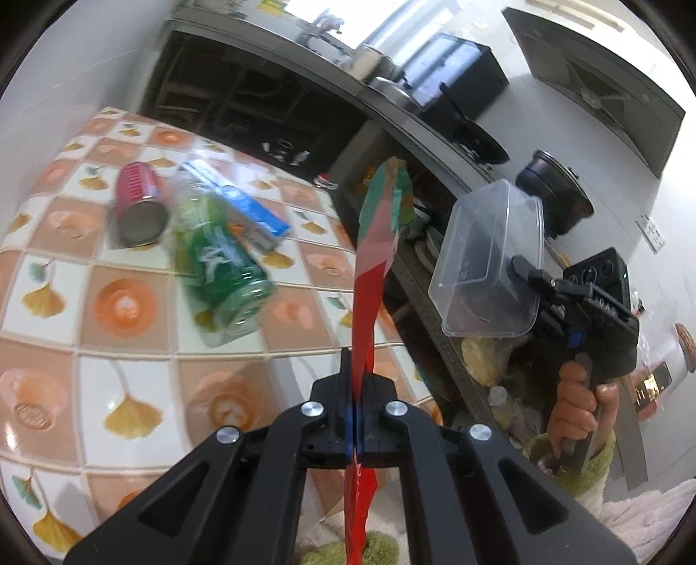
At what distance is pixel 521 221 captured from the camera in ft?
0.597

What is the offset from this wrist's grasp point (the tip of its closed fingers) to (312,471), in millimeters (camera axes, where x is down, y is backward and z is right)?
(130, -77, -33)

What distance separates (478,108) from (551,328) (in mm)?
1478

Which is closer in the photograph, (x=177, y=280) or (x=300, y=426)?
(x=300, y=426)

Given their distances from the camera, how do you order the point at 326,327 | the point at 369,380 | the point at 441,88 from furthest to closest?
1. the point at 441,88
2. the point at 326,327
3. the point at 369,380

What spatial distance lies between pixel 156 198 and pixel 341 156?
1.082 metres

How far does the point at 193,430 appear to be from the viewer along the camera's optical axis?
17.1cm

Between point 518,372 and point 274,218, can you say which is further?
point 518,372

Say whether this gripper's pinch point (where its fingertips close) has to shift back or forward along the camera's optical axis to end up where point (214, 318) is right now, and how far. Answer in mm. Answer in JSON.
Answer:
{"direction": "forward", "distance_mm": 93}

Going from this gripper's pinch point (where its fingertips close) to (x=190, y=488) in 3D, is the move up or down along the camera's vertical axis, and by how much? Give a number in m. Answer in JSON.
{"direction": "down", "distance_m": 0.017}

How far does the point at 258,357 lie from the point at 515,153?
1.431 m

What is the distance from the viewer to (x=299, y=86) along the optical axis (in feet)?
3.447

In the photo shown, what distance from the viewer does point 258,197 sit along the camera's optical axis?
17.09 inches

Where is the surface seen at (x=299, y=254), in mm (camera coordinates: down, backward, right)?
(-60, -408, -76)

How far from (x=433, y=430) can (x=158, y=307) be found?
0.848 ft

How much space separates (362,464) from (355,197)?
3.765ft

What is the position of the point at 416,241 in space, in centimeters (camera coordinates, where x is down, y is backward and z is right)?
(-21.4, -106.7, 28.0)

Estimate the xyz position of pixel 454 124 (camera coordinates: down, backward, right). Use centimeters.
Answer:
(-68.4, -87.0, 43.1)

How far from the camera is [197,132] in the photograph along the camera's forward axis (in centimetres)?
111.0

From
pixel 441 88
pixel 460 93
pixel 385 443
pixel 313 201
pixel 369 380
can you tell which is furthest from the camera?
pixel 460 93

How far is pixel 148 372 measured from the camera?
0.175m

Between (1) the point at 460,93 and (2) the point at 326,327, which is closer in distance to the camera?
(2) the point at 326,327

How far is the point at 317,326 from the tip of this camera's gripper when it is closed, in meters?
0.211

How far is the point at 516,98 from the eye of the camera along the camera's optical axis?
943 millimetres

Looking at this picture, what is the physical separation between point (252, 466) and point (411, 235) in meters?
1.046

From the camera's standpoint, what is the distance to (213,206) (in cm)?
25.4

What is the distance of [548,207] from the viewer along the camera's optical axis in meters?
0.630
